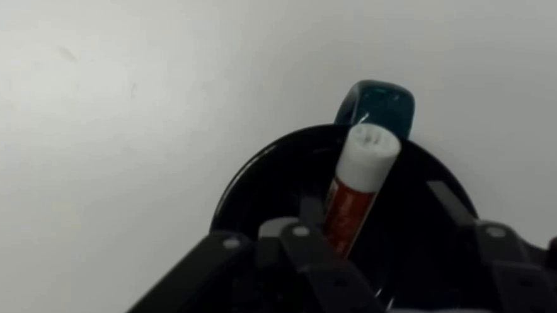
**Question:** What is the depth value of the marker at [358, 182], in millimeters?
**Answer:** 167 mm, roughly.

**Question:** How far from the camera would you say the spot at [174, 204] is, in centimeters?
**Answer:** About 25.4 cm from the camera.

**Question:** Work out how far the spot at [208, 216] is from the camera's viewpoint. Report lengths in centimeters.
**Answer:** Somewhere near 25.4 cm.

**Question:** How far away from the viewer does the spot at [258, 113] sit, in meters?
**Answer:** The camera is 0.265 m from the spot at [258, 113].

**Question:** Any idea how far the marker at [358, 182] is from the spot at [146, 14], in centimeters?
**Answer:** They're about 17.3 cm apart.

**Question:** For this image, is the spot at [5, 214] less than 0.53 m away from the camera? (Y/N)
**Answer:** Y.

